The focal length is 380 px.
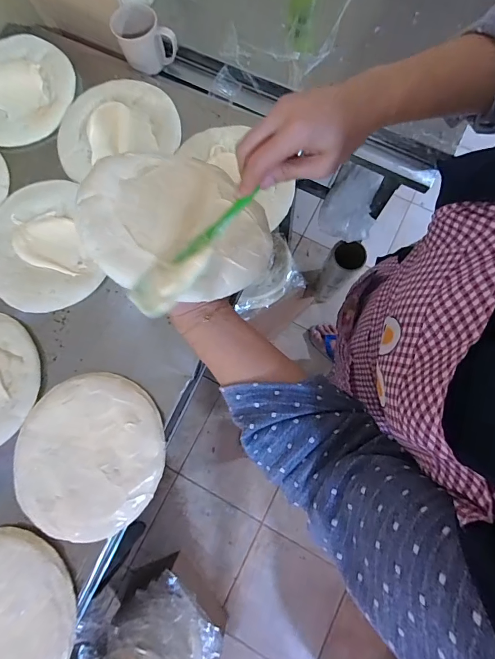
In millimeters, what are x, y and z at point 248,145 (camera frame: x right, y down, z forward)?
(1, -156, 302)

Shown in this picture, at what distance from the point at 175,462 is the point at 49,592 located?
0.809m

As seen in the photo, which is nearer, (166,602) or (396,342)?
(396,342)

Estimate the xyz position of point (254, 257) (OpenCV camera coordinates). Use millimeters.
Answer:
(8, -76, 381)

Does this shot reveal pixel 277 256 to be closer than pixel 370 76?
No

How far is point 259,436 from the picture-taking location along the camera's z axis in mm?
333

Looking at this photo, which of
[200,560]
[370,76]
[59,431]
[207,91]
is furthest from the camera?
[200,560]

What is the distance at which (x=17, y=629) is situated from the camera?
516 mm

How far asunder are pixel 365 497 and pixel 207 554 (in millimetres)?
1212

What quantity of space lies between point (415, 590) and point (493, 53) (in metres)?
0.366

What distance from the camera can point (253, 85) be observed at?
623 millimetres

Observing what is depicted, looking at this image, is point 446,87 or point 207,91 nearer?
point 446,87

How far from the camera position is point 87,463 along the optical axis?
538mm

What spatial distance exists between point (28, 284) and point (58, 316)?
6.6 centimetres

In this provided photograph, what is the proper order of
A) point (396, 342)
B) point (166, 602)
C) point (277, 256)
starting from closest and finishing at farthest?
1. point (396, 342)
2. point (277, 256)
3. point (166, 602)

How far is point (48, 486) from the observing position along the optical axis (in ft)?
1.769

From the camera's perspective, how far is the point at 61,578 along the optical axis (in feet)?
1.721

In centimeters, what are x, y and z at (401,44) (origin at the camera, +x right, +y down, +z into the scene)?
(27.7, -51.5, 61.5)

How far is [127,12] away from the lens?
1.916ft

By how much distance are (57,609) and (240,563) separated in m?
0.905

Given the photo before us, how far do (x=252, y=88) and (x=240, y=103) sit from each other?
3.2 centimetres

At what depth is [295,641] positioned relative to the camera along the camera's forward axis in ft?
4.296

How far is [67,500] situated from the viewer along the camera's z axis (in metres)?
0.531
